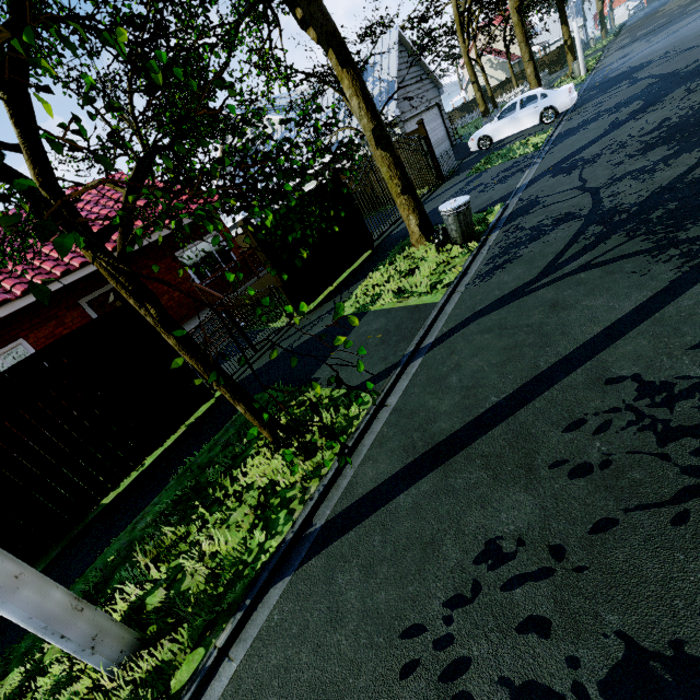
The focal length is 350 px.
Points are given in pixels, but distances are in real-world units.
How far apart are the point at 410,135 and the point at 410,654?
1706 centimetres

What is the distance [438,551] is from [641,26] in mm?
54665

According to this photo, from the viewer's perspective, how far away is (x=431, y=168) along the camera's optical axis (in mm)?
14977

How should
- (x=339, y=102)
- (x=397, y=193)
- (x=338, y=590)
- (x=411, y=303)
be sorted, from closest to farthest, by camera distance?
1. (x=338, y=590)
2. (x=411, y=303)
3. (x=397, y=193)
4. (x=339, y=102)

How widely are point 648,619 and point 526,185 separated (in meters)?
10.1

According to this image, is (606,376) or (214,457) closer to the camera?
(606,376)

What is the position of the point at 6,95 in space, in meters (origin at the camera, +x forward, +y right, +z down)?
(2.78, -2.73, -2.02)

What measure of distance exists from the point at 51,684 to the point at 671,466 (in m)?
5.59

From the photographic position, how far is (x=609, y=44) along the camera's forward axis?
3656cm

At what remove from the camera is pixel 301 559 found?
10.5 feet

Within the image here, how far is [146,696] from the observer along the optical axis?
273 centimetres

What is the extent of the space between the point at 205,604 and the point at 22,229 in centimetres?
470

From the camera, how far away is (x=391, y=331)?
601 cm

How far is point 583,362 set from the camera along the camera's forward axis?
3.42 metres

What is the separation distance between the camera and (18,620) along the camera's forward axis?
8.27ft

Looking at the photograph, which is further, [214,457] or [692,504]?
[214,457]

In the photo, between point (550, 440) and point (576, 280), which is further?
point (576, 280)

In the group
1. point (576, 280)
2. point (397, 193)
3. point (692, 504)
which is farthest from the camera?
point (397, 193)

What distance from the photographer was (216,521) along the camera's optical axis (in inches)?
162

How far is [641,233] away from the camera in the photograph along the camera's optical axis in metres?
4.77

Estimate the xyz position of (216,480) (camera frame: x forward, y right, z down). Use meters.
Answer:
(4.77, -1.82, 1.78)

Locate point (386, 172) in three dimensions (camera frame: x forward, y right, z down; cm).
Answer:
(819, 86, -416)

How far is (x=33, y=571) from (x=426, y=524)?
303 cm
